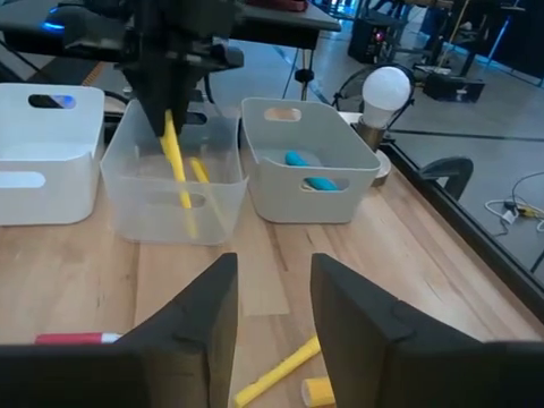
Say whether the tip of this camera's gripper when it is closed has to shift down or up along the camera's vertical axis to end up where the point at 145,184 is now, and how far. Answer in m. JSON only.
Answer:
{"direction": "up", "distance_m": 0.037}

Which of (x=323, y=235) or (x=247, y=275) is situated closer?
(x=247, y=275)

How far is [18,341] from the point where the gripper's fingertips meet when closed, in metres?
0.256

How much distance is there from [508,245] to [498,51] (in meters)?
3.506

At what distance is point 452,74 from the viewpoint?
3.914 metres

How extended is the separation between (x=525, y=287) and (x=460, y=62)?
4514 mm

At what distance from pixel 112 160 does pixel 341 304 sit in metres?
0.330

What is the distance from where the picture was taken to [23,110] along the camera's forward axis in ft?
1.471

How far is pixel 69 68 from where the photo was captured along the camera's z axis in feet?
2.368

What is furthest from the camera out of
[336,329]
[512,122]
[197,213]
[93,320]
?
[512,122]

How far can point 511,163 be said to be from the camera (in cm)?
286.0

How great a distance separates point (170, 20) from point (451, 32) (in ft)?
14.542

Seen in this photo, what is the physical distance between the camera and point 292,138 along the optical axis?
564 millimetres

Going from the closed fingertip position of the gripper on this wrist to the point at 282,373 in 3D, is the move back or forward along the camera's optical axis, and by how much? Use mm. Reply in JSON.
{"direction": "forward", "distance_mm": 166}

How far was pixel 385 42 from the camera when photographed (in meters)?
4.123

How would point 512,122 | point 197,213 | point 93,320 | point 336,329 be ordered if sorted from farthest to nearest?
point 512,122
point 197,213
point 93,320
point 336,329

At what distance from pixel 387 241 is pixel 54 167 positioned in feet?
1.184

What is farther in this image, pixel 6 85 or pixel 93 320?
pixel 6 85

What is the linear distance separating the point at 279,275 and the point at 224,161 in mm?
204

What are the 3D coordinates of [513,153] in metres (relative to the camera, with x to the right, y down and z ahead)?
(1.892, -0.395, 3.031)

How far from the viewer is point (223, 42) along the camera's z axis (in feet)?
1.263

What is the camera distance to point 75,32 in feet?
0.928

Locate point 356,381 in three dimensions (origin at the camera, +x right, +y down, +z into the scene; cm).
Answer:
(1.7, 3.6, 7.6)

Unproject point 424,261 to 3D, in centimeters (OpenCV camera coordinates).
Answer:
(16.9, 6.4, 42.4)

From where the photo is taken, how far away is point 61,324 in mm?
277

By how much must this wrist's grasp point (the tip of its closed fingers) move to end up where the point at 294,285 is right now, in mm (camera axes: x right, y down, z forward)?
(19, 59, 250)

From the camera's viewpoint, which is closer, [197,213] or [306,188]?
[197,213]
